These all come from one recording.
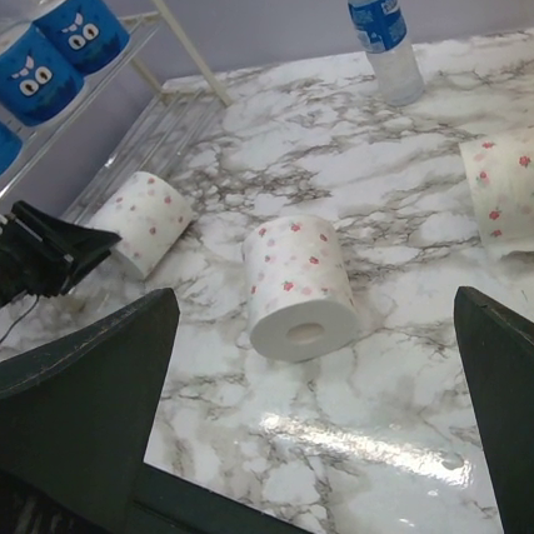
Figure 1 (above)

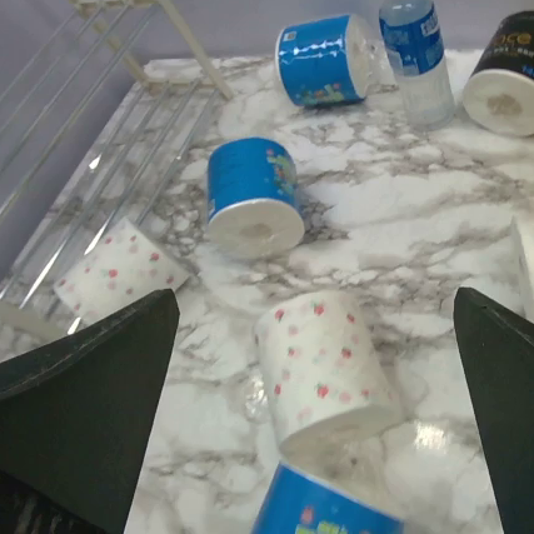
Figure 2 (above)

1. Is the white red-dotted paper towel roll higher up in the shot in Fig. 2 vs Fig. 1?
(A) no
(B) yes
A
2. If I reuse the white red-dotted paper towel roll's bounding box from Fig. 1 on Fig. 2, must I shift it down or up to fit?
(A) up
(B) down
B
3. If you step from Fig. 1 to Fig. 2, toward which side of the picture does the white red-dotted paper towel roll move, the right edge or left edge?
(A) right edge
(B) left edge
A
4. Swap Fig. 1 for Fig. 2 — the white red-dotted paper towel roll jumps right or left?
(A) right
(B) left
A
